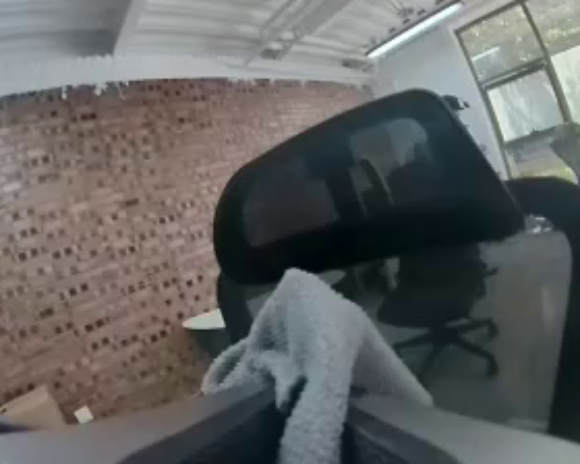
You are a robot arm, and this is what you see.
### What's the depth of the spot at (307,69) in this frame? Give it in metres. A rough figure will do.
3.2m.

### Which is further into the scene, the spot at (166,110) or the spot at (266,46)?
The spot at (266,46).

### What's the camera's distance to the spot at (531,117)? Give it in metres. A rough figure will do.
2.9m.

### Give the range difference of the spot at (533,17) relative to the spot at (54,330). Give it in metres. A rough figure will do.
1.0m.

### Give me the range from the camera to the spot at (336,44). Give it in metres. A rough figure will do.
3.1m.

